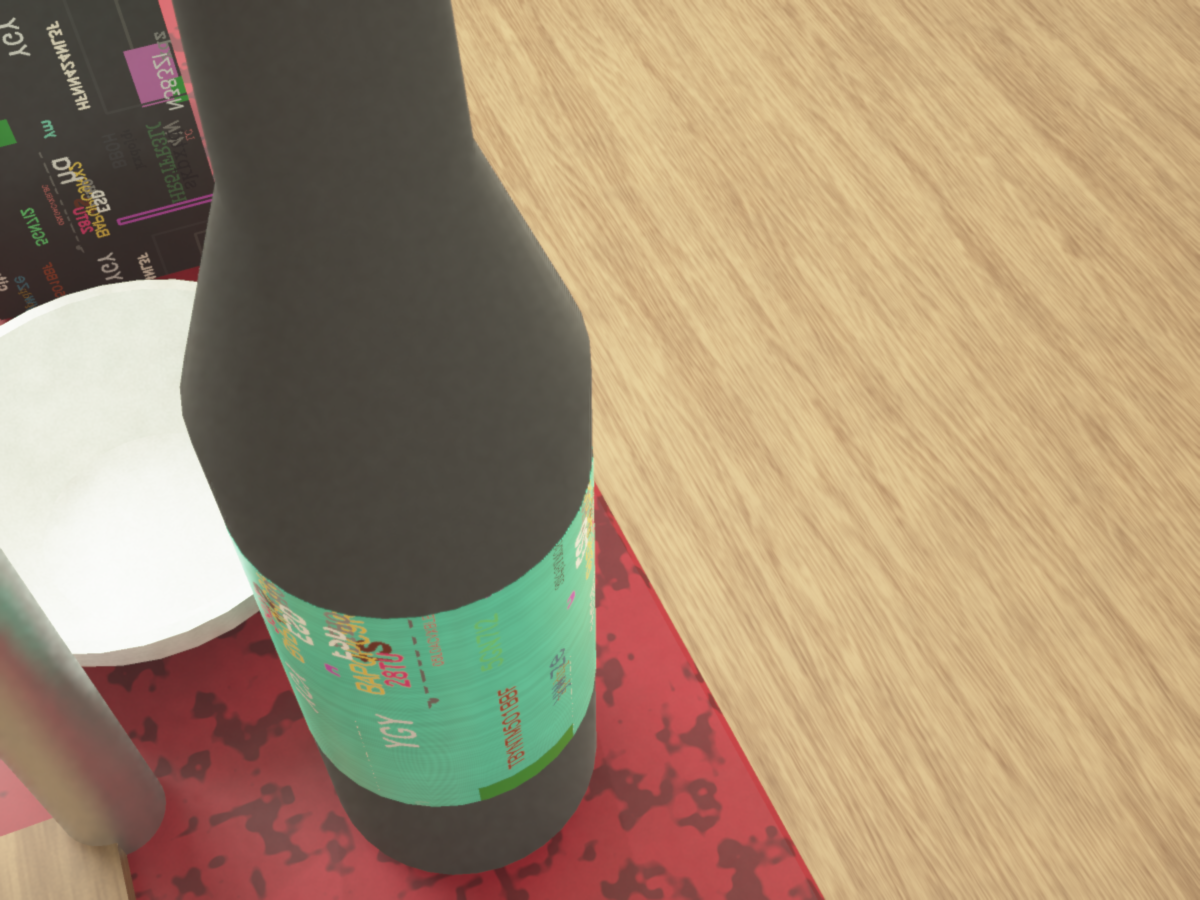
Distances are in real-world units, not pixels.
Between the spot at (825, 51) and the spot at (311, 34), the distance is 184.2cm.
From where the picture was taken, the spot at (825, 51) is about 188.5cm away.
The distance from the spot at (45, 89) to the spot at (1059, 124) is 166.3cm.
